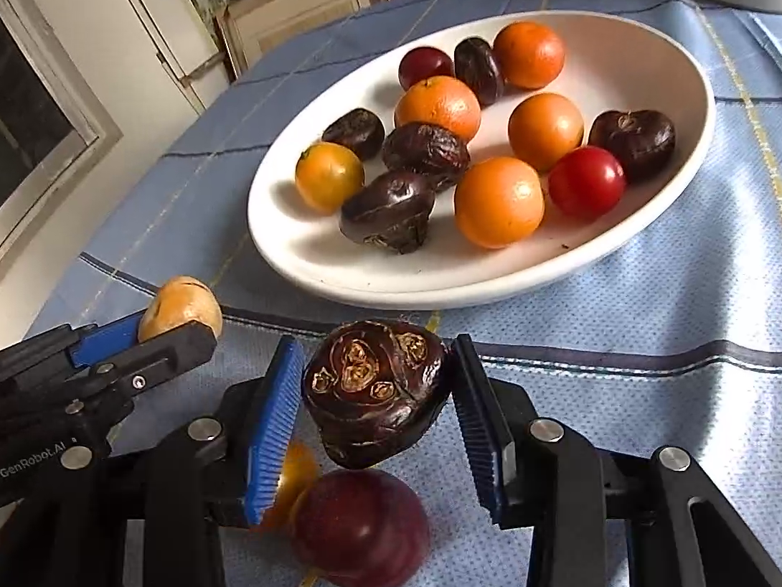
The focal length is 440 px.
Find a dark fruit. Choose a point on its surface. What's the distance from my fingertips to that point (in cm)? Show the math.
Where the fingertips would meet: pixel (381, 357), depth ~ 12.9 cm
Dark fruit: pixel (374, 402), depth ~ 10.5 cm
Ahead = object depth - fingertip depth = 10.5 - 12.9 = -2.4 cm
Right of the fingertips ~ -0.2 cm
Down from the fingertips ~ 0.5 cm
Distance = sqrt(ahead**2 + right**2 + down**2) = sqrt((-2.4)**2 + (-0.2)**2 + 0.5**2) = 2.5 cm
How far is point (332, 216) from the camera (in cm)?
24.8
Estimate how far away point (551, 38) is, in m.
0.236
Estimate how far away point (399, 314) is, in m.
0.191
